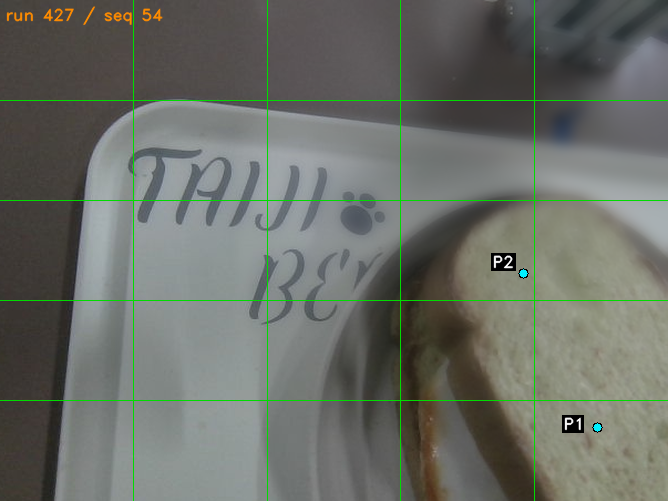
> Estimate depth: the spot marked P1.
166 millimeters
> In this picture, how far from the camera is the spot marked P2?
180 millimeters
